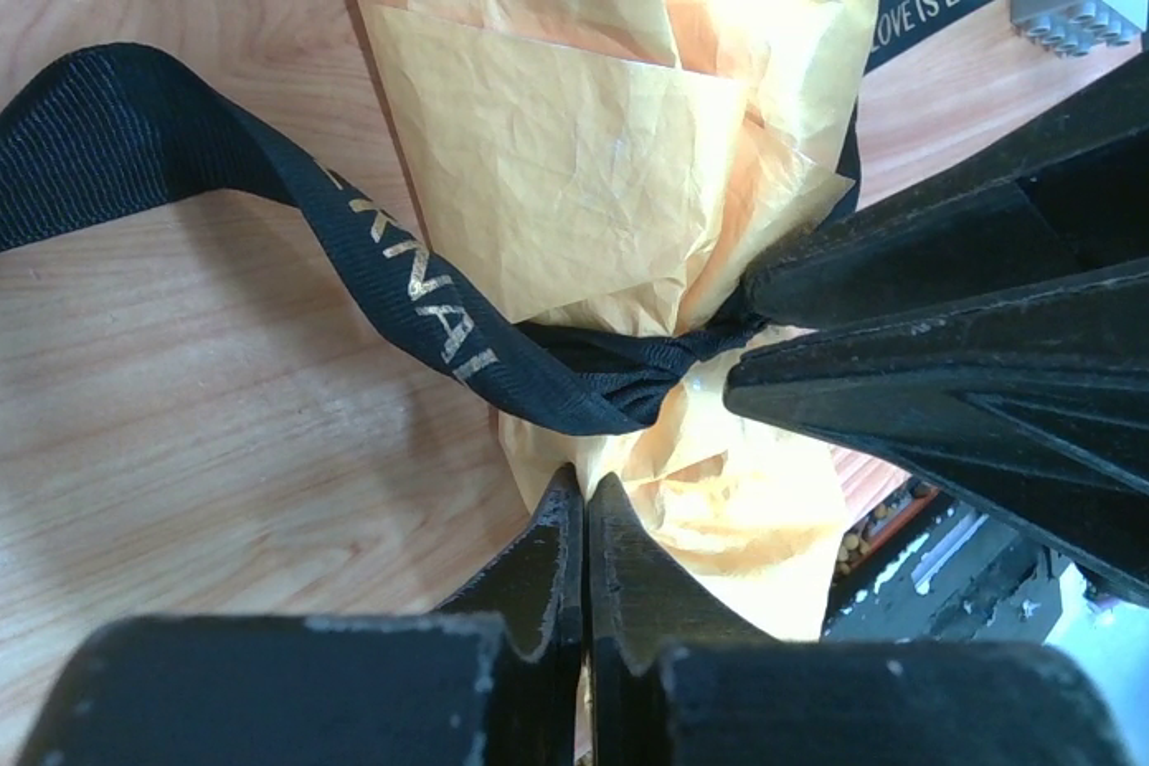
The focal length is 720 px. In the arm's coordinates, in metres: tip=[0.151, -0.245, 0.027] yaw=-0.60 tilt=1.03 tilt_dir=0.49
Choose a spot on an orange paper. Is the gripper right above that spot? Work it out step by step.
Orange paper: at (609, 149)
Where the gripper would land: (532, 475)
Gap right in the image ≈ -0.019 m, ignoring height (the point only appears right of the landing spot because of the viewpoint)
Gap up in the image ≈ 0.058 m
Image right, in the arm's axes = (cos(yaw), sin(yaw)) = (cos(-0.60), sin(-0.60)) = (0.825, -0.565)
Image up, in the arm's axes = (-sin(yaw), cos(yaw)) = (0.565, 0.825)
Move = gap right × image right + gap up × image up = -0.019 × (0.825, -0.565) + 0.058 × (0.565, 0.825) = (0.017, 0.059) m
Target = tip + move = (0.151, -0.245) + (0.017, 0.059) = (0.168, -0.186) m
Distance to move = √(0.017² + 0.059²) = 0.061 m
Lined up (within 0.02 m)? 0.061 ≥ 0.02, so no
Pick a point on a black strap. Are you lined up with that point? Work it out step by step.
Black strap: at (411, 304)
Where the gripper would land: (532, 475)
Gap right in the image ≈ -0.047 m
Gap up in the image ≈ 0.033 m
Image right, in the arm's axes = (cos(yaw), sin(yaw)) = (cos(-0.60), sin(-0.60)) = (0.825, -0.565)
Image up, in the arm's axes = (-sin(yaw), cos(yaw)) = (0.565, 0.825)
Move = gap right × image right + gap up × image up = -0.047 × (0.825, -0.565) + 0.033 × (0.565, 0.825) = (-0.020, 0.054) m
Target = tip + move = (0.151, -0.245) + (-0.020, 0.054) = (0.131, -0.191) m
Distance to move = √((-0.020)² + 0.054²) = 0.058 m
Lined up (within 0.02 m)? 0.058 ≥ 0.02, so no
